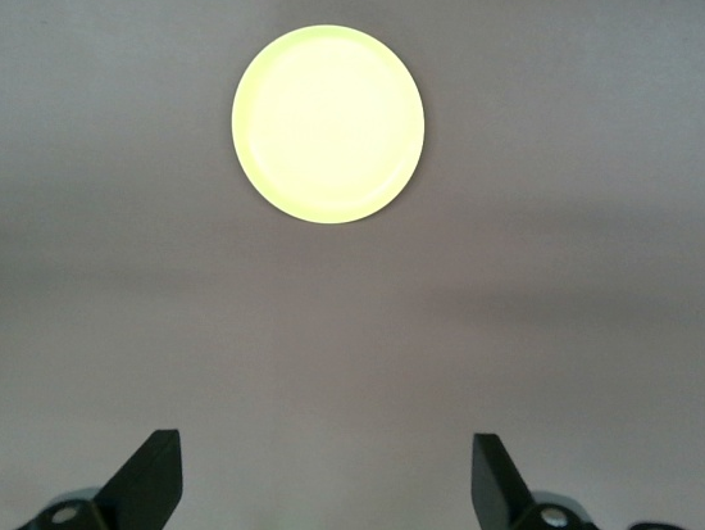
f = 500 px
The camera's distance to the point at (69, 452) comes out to 62.5 cm.
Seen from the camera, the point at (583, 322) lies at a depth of 54.6 cm.
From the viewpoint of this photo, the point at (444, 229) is 51.9 cm away.
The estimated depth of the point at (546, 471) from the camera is 61.0 cm.
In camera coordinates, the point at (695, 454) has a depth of 59.3 cm.
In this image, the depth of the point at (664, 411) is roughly 57.7 cm.
